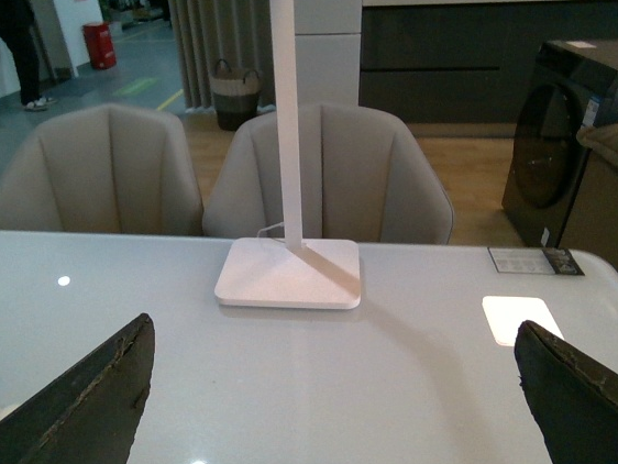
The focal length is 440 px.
Seen from the camera, the spot at (365, 122) lies at a depth of 913 mm.
Of the spot at (558, 384) and the spot at (461, 337), the shallower in depth is the spot at (558, 384).
Comparing the spot at (411, 179) with the spot at (607, 460), the object at greater depth is the spot at (411, 179).
